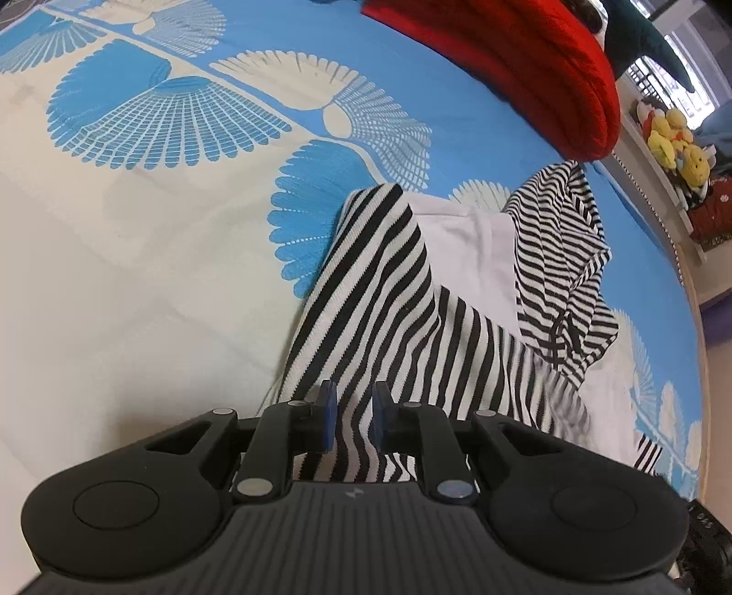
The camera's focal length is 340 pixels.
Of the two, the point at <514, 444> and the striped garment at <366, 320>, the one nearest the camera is the point at <514, 444>.
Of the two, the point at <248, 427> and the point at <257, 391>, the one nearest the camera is the point at <248, 427>.
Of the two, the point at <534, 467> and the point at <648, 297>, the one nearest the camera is the point at <534, 467>.
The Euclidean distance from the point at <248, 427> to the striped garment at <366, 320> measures 139 millimeters.
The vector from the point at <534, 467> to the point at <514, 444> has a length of 18 millimeters.
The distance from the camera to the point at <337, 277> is 224 millimeters.
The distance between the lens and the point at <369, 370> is 210 millimeters.
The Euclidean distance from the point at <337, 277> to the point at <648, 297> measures 765 millimeters.
